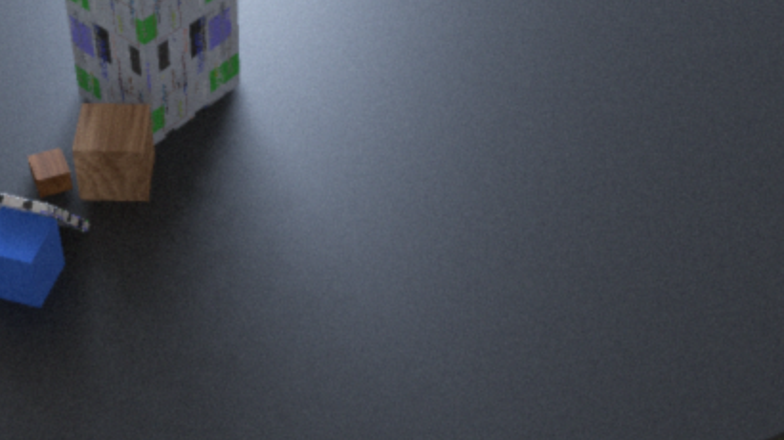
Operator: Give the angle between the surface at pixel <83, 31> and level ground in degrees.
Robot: 90 degrees.
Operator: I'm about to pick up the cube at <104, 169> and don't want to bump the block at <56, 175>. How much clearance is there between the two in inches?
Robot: 0.3 inches.
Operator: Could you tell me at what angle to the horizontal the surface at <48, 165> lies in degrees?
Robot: 1 degree.
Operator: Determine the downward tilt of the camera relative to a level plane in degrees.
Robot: 46 degrees.
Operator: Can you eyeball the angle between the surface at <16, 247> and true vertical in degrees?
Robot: 89 degrees.
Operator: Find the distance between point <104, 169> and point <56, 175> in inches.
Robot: 1.6 inches.
